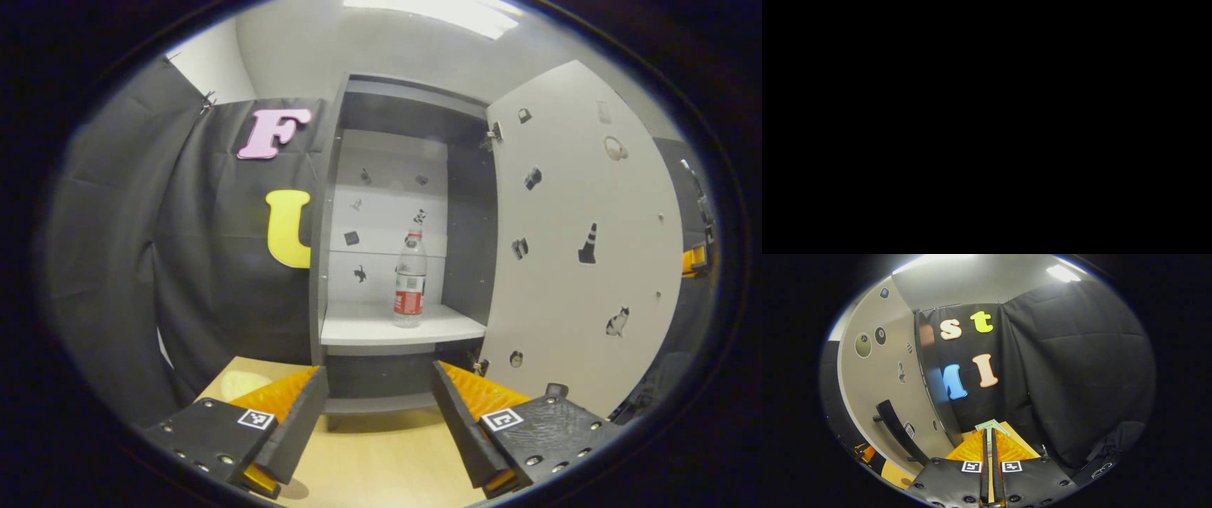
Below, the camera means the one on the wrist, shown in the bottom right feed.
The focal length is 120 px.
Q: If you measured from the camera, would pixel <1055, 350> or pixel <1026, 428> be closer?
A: pixel <1055, 350>
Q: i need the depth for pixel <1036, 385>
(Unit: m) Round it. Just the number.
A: 0.91
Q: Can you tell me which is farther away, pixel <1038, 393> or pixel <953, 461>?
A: pixel <1038, 393>
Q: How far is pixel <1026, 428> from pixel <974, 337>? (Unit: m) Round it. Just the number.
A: 1.14
